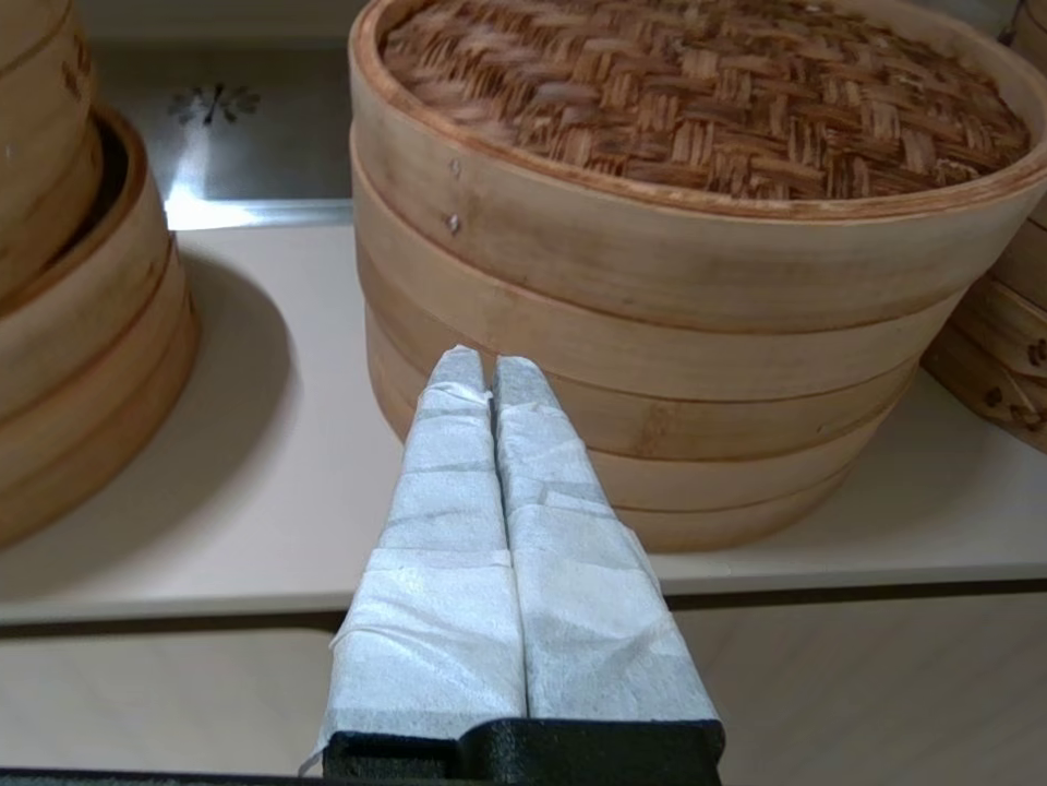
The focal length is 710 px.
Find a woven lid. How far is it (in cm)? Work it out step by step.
Location: (696, 98)
Endpoints: (424, 109), (1011, 109)
Size in pixels = 1011 - 424 = 587 px
Real size ~ 22.4 cm
Depth = focal length * real size / size in pixels = 710 * 22.4 / 587 = 27.1 cm
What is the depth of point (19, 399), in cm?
28.1
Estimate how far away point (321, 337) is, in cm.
40.2
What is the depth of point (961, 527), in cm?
33.1
